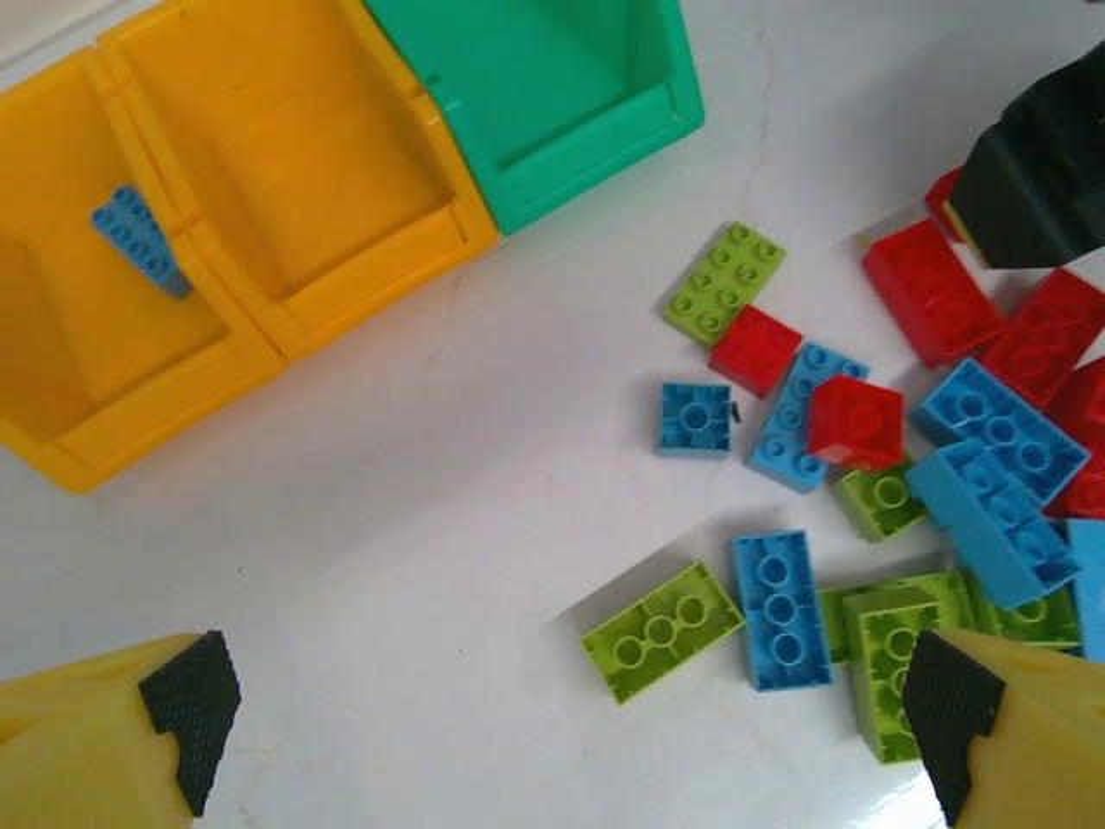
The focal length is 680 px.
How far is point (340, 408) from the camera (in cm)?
35.0
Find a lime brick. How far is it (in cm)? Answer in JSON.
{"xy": [665, 631], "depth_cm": 29.0}
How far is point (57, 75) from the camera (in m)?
0.324
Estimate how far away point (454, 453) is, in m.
0.338
